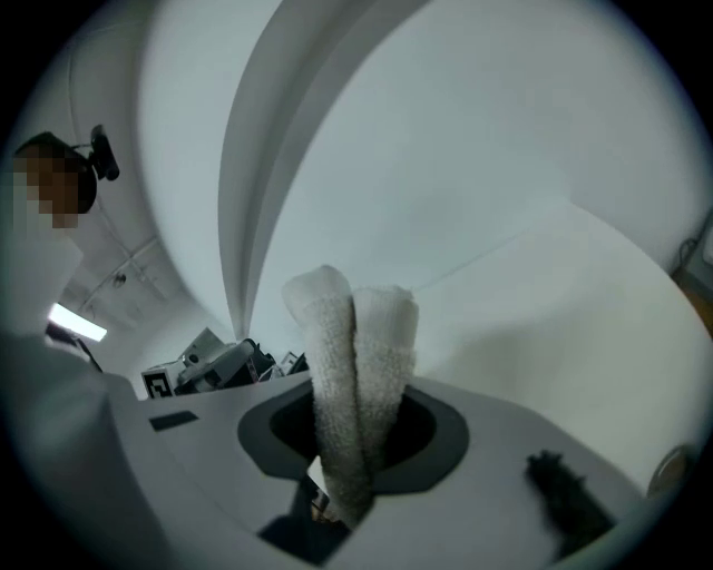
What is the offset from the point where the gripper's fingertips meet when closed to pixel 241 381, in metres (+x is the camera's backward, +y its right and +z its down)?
(-0.108, -0.178, 0.103)

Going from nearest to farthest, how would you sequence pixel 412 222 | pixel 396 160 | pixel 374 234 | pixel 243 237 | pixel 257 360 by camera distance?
pixel 396 160
pixel 412 222
pixel 374 234
pixel 243 237
pixel 257 360

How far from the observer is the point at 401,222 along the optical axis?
417 mm

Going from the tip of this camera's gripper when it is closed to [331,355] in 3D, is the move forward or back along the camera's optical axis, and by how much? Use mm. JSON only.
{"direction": "back", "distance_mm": 33}

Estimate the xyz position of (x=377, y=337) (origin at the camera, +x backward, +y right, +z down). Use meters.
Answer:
(-0.075, 0.009, 0.025)

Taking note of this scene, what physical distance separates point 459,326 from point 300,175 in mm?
569

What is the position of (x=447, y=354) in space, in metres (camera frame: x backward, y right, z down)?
(-0.286, 0.173, 0.137)

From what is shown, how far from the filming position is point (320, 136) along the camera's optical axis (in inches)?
13.32

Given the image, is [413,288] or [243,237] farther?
[243,237]

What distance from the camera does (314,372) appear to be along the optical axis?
0.236 feet

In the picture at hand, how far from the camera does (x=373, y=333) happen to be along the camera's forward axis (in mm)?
76

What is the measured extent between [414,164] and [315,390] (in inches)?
16.68

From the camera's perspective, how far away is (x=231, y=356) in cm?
19.4

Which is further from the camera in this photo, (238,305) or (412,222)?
(238,305)

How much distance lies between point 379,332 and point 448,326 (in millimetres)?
325

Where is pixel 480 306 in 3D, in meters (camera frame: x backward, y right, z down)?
(-0.293, 0.248, 0.047)

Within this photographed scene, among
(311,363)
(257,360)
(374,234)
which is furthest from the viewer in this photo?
(257,360)

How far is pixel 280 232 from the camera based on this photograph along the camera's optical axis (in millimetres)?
625

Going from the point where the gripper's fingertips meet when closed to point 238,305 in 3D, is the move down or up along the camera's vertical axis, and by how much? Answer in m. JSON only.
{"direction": "down", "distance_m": 0.169}

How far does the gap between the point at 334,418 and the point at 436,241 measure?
0.445m

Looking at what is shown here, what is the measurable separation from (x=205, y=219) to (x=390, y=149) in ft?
2.410

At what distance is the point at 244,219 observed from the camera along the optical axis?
0.643 m

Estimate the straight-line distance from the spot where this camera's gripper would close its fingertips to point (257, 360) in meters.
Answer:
1.170

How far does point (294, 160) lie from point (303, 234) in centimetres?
24.9

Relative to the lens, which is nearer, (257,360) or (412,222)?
(412,222)

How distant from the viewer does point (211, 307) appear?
6.373 ft

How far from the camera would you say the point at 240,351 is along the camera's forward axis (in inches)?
8.07
